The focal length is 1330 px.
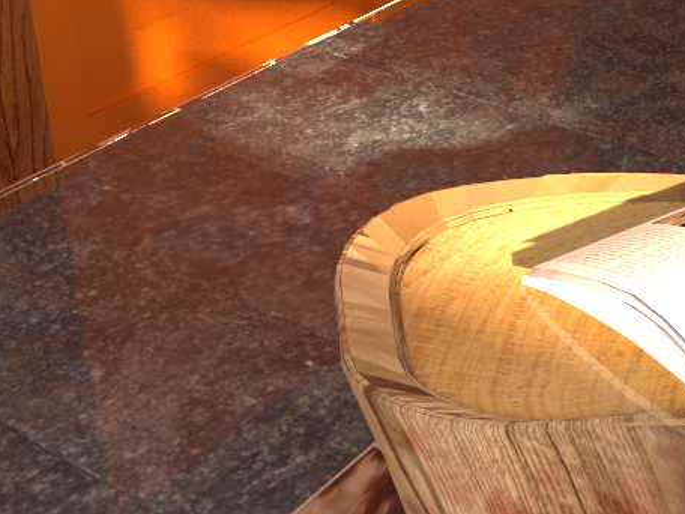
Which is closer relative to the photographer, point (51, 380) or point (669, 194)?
point (51, 380)

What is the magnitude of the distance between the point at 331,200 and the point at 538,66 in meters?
0.29

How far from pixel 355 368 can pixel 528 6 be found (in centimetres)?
59

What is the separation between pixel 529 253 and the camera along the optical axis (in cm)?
89

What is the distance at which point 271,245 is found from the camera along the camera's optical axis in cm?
91

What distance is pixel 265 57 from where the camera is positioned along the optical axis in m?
2.66

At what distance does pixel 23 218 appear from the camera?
95 centimetres

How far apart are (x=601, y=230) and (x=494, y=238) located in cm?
8

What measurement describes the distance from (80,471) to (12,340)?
13cm

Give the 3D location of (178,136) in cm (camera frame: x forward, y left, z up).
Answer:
(105, 13, 9)

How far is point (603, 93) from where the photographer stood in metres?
1.10

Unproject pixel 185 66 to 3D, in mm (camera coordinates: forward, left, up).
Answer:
(2512, 288, 352)

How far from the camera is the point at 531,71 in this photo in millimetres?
1143

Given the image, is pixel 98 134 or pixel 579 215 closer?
pixel 579 215

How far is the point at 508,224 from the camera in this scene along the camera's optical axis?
0.93 metres

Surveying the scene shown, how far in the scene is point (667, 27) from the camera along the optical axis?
4.00 feet

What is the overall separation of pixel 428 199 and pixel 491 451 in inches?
11.0

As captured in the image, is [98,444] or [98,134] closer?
[98,444]

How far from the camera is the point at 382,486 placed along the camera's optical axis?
27.8 inches

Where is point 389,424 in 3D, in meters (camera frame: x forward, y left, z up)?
(0.75, -0.03, -0.09)

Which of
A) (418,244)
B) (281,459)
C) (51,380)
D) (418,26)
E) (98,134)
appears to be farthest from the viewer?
(98,134)

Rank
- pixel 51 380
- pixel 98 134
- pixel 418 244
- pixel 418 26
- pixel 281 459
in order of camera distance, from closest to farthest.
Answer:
pixel 281 459
pixel 51 380
pixel 418 244
pixel 418 26
pixel 98 134

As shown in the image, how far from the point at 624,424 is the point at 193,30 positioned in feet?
6.18
